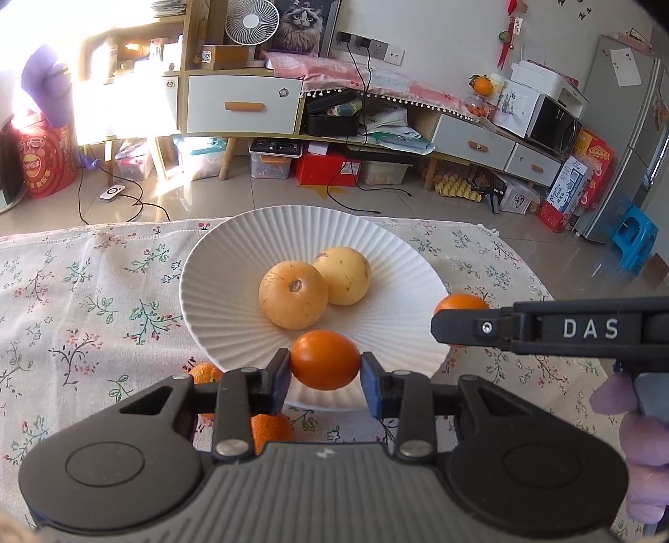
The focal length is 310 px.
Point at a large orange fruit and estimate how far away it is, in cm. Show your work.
Pixel: (324, 357)
Endpoints: (325, 330), (325, 390)
Size in pixels = 390 - 330 = 60 px
Actual size ~ 2.9 cm
Distance = focal length * actual size / size in pixels = 310 * 2.9 / 60 = 15.0 cm
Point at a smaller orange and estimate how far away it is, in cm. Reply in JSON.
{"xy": [268, 428], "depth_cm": 16.0}
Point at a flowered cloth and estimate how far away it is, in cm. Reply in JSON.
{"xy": [91, 321], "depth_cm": 20.8}
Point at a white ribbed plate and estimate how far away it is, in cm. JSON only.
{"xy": [226, 266], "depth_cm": 24.0}
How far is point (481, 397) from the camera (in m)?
0.083
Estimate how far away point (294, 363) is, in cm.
14.3
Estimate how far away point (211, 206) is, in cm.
91.8
